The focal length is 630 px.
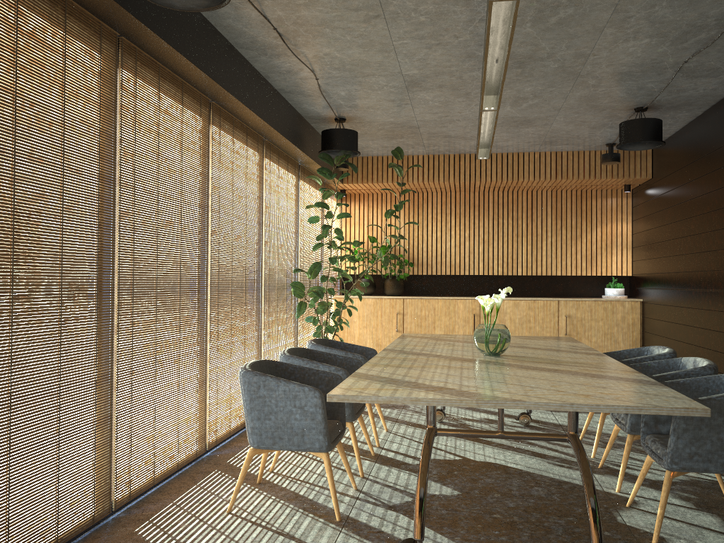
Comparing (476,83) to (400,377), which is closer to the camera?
(400,377)

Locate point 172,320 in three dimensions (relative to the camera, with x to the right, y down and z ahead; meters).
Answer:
(-1.44, 0.37, 4.76)

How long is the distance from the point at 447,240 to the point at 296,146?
4273mm

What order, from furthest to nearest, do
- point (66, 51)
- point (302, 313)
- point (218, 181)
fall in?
point (302, 313) → point (218, 181) → point (66, 51)

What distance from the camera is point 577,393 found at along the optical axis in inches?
129

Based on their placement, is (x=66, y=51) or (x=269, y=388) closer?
(x=66, y=51)

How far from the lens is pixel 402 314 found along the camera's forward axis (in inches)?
406

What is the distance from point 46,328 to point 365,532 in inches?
85.1

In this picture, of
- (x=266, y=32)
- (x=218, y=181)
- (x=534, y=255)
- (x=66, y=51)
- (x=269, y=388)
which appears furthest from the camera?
(x=534, y=255)

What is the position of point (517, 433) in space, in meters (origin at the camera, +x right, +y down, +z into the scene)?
(0.93, 0.96, 3.74)

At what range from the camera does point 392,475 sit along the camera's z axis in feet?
16.0

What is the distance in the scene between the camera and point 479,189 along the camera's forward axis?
10.8 meters

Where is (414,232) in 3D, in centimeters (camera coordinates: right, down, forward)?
(92, -68, 1091)

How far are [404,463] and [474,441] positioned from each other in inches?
40.4

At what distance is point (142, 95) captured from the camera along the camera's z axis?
4.30 meters

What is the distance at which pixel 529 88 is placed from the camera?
21.0 ft

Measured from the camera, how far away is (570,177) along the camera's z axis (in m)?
9.40

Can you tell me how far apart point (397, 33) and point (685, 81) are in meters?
3.11

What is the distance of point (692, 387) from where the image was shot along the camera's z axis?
4.15 metres

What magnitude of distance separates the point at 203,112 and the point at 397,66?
1.82 m

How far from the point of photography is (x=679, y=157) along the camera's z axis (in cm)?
803

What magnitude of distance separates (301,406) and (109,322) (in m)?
1.33

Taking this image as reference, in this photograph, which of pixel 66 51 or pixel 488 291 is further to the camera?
pixel 488 291
